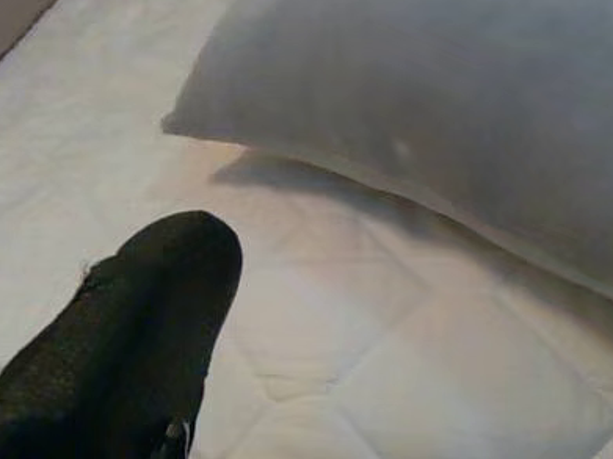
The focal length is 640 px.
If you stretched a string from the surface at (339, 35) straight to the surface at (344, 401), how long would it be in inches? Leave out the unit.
7.7

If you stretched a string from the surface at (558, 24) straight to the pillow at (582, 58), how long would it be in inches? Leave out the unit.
0.8

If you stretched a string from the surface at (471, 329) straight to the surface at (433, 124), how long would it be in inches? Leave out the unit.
4.8

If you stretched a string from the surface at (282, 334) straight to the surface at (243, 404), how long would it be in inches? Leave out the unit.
1.8

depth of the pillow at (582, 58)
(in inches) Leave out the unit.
9.3

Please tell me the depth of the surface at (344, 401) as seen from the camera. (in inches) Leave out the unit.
13.9

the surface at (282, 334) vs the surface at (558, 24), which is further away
surface at (282, 334)

